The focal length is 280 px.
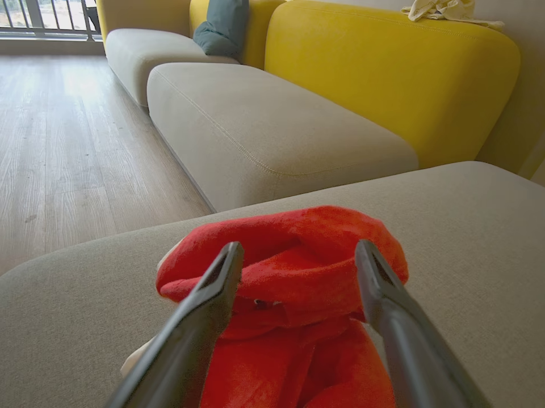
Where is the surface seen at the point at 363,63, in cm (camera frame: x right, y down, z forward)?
(28.4, -44.3, 85.7)

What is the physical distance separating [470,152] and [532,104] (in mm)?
220

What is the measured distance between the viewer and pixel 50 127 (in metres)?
1.354

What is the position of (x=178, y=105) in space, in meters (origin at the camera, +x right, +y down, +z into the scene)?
(-0.301, -0.318, 0.930)

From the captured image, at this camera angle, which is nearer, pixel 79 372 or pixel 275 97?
pixel 79 372

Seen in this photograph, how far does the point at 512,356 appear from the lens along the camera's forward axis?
239 mm

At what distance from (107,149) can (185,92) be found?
53.9 centimetres

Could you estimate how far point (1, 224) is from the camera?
834 mm

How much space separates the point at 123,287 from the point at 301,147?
439mm

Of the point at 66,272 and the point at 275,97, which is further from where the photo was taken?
the point at 275,97

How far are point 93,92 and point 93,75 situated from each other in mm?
418

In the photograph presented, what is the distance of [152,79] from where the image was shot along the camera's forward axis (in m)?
1.176

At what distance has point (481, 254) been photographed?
1.151 ft

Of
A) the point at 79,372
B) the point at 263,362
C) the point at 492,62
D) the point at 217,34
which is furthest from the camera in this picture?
the point at 217,34

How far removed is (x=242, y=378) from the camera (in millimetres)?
155

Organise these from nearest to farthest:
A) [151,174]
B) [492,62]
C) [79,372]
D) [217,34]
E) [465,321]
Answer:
[79,372] → [465,321] → [492,62] → [151,174] → [217,34]

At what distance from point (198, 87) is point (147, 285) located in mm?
776

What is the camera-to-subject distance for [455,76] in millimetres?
642

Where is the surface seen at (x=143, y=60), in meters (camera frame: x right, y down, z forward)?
(-0.581, -0.647, 1.300)

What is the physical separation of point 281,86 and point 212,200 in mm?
476

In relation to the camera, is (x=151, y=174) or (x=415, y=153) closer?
(x=415, y=153)

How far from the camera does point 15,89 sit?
5.594ft

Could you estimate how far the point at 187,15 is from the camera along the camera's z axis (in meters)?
2.032
